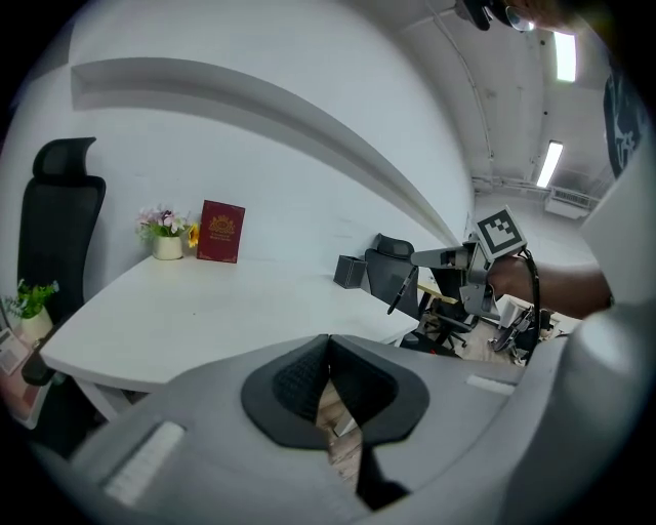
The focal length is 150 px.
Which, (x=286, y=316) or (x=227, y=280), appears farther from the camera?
(x=227, y=280)

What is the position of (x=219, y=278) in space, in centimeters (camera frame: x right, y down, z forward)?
(-32.1, 5.1, 40.3)

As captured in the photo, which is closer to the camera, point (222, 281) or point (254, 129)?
point (222, 281)

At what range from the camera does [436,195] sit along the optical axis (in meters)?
1.357

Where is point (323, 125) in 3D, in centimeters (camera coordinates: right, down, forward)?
(-2.4, -67.2, 62.1)

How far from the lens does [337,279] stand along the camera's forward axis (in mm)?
646

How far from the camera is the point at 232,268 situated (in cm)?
51.1

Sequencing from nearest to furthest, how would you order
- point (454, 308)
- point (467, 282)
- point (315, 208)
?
point (467, 282)
point (315, 208)
point (454, 308)

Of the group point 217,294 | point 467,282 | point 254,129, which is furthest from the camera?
point 254,129

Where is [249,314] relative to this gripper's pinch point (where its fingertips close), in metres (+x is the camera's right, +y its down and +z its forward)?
(-0.169, 0.055, 0.178)

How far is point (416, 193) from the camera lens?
1142mm

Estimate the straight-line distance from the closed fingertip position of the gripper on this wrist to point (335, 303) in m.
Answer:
0.351

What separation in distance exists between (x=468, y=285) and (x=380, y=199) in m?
1.031

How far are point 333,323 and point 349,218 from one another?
29.65 inches

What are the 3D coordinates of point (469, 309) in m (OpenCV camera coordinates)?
(0.230, 0.078, 0.194)

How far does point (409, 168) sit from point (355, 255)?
777 millimetres

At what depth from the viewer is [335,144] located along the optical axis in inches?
29.79

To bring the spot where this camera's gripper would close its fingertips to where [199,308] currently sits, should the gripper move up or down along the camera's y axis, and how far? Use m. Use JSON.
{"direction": "down", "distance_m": 0.039}

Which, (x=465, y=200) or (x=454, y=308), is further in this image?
(x=465, y=200)

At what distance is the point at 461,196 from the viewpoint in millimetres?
2052

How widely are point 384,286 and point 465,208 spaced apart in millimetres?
2986

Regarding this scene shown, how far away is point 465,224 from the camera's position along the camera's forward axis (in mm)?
2604

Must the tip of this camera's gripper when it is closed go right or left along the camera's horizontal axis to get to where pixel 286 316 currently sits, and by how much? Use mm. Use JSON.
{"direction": "left", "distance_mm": 98}

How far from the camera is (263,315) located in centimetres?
29.9

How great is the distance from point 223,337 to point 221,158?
0.678 meters

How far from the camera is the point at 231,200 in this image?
57.1 cm

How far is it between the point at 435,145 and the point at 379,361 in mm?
1996
